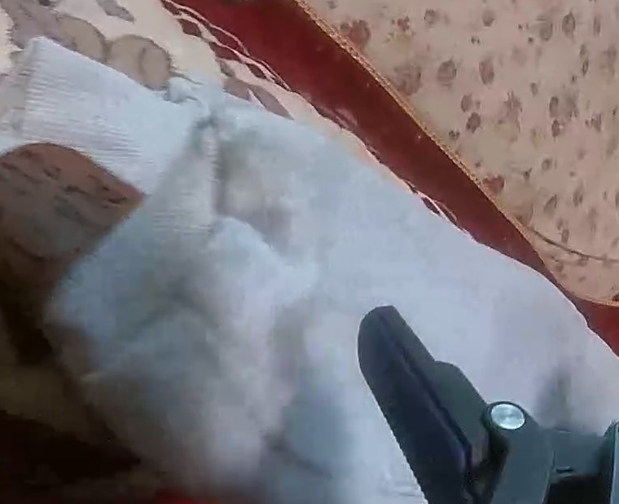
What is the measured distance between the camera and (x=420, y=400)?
3.83 inches

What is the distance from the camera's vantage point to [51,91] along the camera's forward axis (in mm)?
138

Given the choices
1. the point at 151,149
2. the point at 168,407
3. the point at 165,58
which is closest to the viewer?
the point at 168,407

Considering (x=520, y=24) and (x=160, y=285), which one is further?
(x=520, y=24)

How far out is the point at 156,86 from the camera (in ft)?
0.85

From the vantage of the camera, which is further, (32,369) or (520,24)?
(520,24)

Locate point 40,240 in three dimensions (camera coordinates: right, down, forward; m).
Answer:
(-0.074, -0.001, 0.124)

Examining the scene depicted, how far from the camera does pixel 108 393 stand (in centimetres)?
12.4

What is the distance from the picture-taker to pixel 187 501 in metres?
0.15

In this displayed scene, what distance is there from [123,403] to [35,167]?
7.2 cm

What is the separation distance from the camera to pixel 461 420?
87 millimetres

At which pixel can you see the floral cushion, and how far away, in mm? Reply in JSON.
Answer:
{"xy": [547, 32], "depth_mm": 532}

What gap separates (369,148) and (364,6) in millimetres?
139

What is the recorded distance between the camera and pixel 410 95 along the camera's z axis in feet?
1.64

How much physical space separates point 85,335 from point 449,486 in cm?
9.7

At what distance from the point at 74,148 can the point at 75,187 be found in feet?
0.05

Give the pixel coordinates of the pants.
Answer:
(230, 276)

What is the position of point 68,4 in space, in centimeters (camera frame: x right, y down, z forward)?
(-14.1, -14.9, 24.9)

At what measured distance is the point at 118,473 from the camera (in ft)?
0.45
